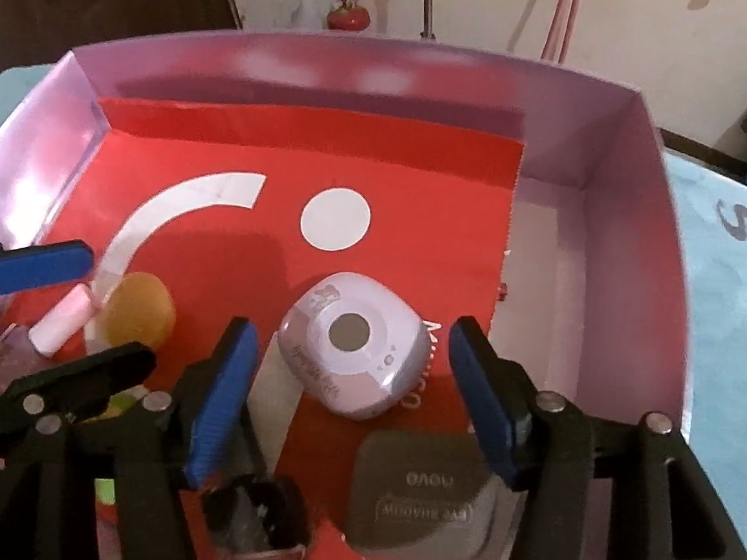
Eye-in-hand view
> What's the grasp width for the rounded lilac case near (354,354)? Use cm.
5.0 centimeters
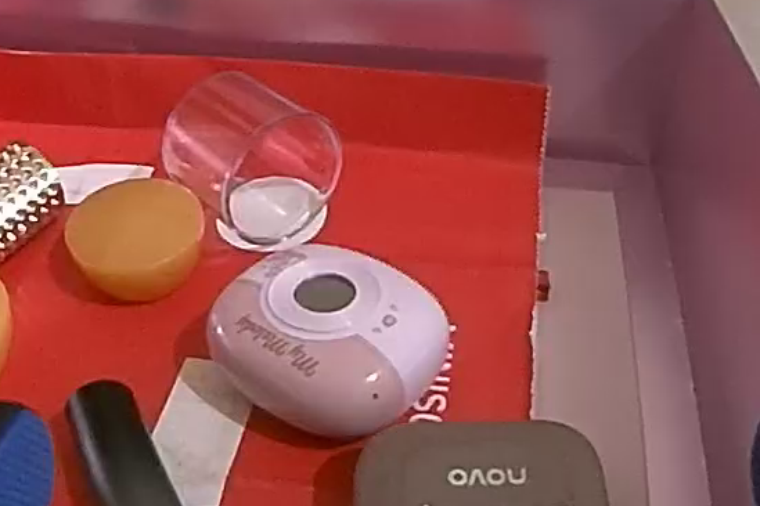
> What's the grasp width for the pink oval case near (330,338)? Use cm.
5.1 centimeters
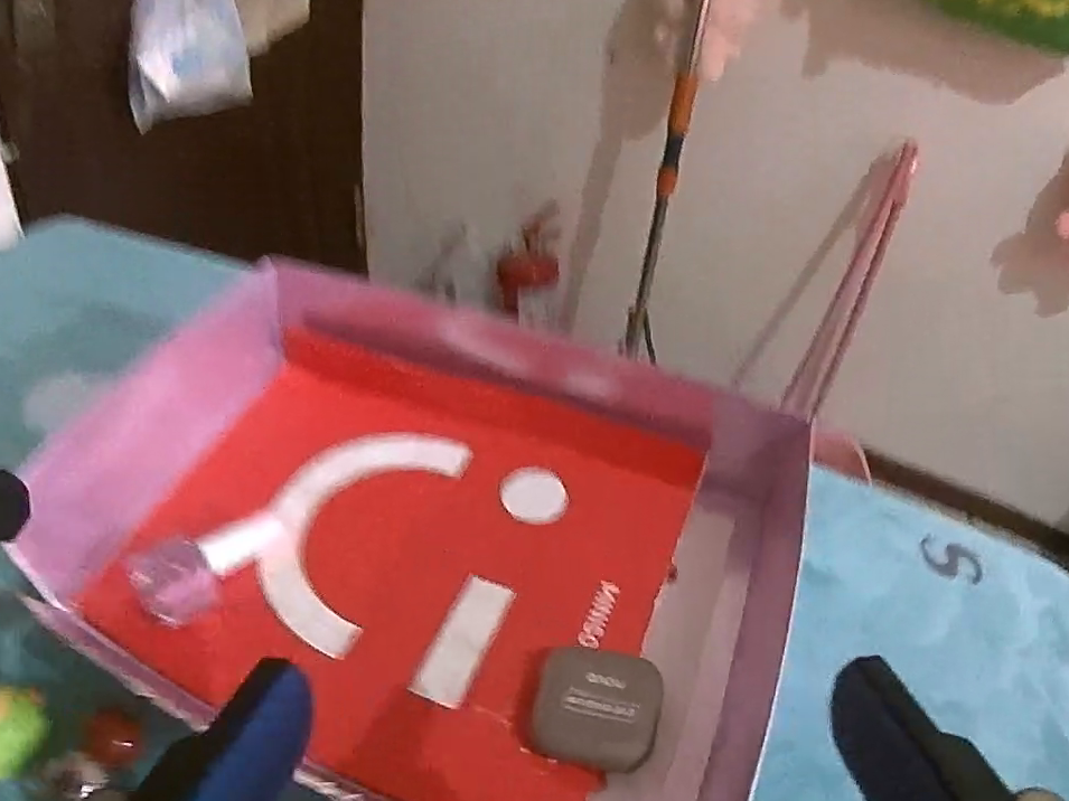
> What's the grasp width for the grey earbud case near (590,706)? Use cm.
5.0 centimeters
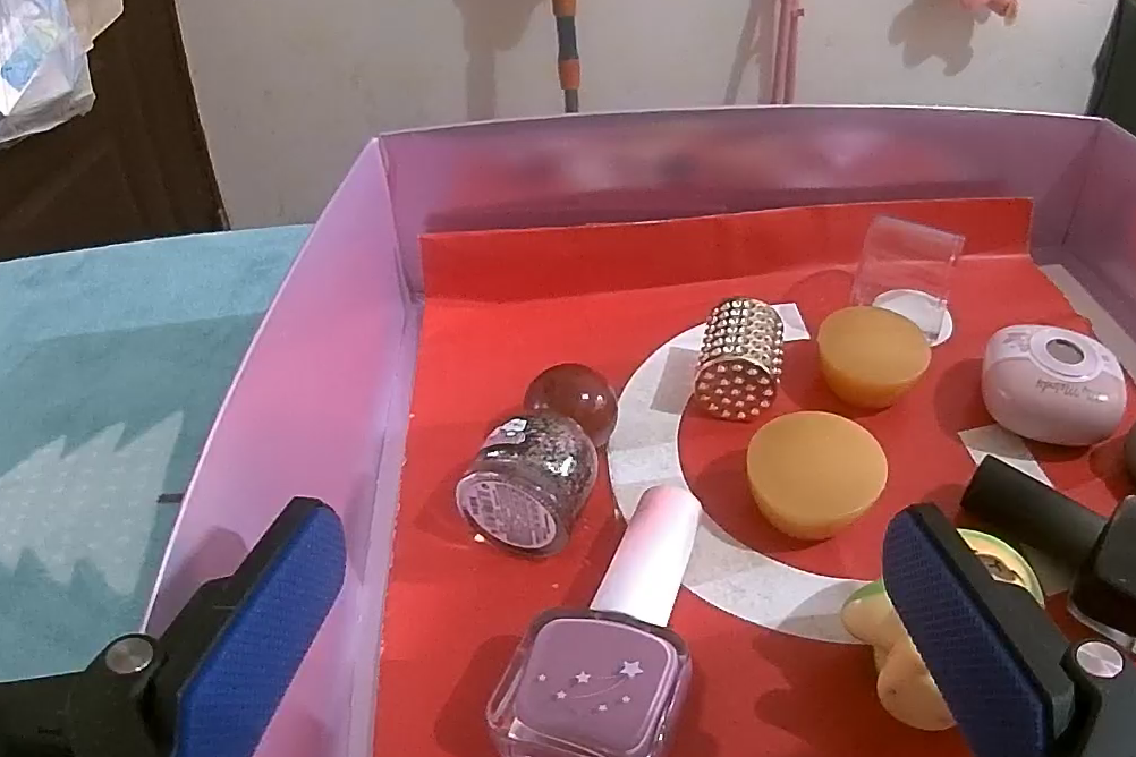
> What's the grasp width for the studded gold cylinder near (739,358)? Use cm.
2.5 centimeters
